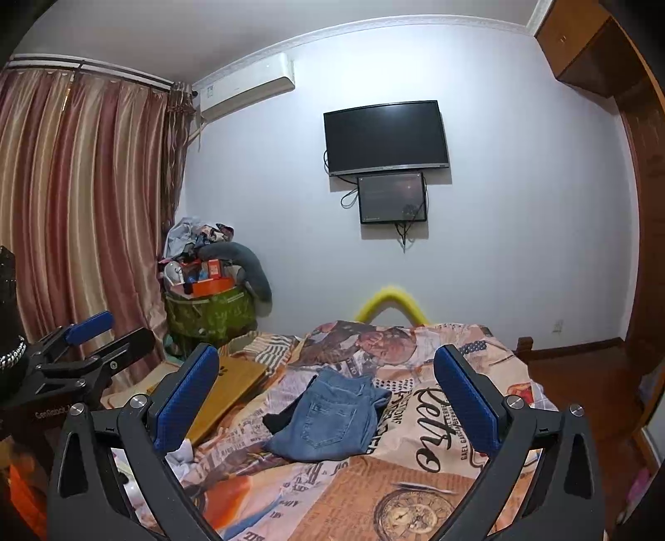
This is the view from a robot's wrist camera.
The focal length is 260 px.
The point at (326, 141) is how far from the camera?
~1.47 m

Which is at less depth: the point at (307, 145) or the point at (288, 456)?
The point at (288, 456)

Camera-to-point at (204, 429) range?
~0.57 m

The point at (173, 117) — depth?
~1.64 m

camera to the point at (230, 234) distance pls
~1.88 m

distance camera the point at (279, 135)
~1.64 m

I'm wondering how far the point at (230, 234) is from the point at (288, 456).
~1.72 m

